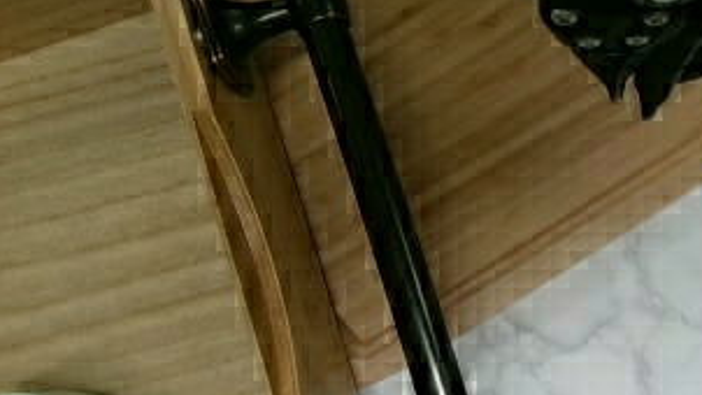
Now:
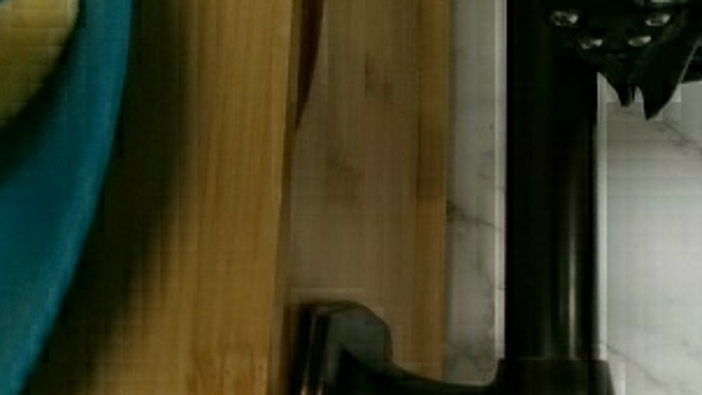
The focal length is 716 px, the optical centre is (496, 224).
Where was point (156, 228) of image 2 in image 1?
out of view
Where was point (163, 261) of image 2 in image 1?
out of view
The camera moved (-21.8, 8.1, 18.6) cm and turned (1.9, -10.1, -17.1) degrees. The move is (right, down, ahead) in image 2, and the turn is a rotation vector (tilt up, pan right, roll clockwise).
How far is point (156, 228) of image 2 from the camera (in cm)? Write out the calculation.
Match in image 1: out of view, so can't triangulate
Depth by eye ~ 12.7 cm
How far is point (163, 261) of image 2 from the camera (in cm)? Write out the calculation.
Match in image 1: out of view, so can't triangulate
Depth by eye ~ 12.6 cm
